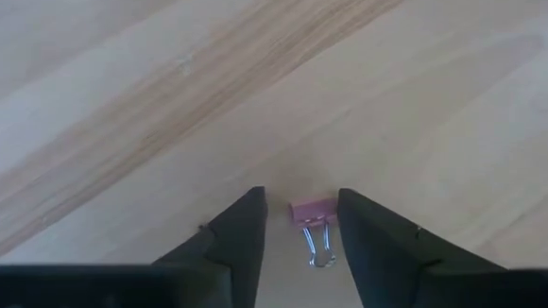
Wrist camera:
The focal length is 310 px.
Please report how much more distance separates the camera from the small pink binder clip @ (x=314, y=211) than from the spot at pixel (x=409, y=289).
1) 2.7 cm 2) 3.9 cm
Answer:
2
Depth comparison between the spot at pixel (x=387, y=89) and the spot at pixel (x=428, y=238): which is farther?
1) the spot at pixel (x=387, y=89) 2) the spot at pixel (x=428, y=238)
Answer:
1
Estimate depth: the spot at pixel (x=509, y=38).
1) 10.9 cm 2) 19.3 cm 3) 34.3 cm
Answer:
1
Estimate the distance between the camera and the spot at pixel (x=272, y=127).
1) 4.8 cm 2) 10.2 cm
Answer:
2
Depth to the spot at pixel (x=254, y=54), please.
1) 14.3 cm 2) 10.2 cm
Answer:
2
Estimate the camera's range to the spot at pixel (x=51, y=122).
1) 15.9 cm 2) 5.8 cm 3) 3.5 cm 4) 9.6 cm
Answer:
4
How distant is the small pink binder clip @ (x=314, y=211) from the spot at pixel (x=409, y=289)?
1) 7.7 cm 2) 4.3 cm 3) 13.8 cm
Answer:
2
